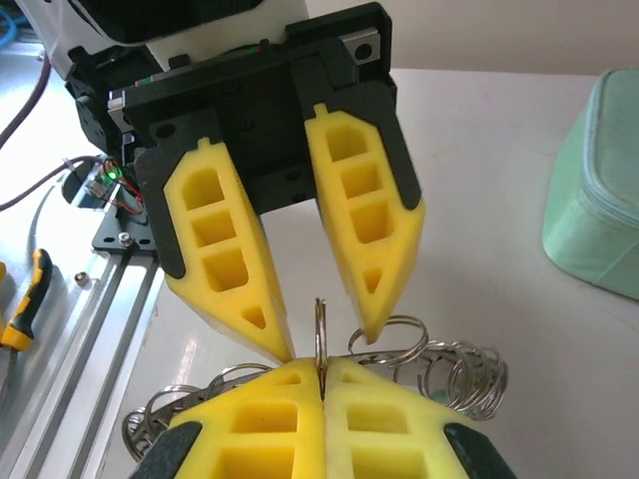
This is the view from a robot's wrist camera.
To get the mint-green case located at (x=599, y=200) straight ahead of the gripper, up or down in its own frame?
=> down
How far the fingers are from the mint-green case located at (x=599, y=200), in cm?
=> 30.6 centimeters
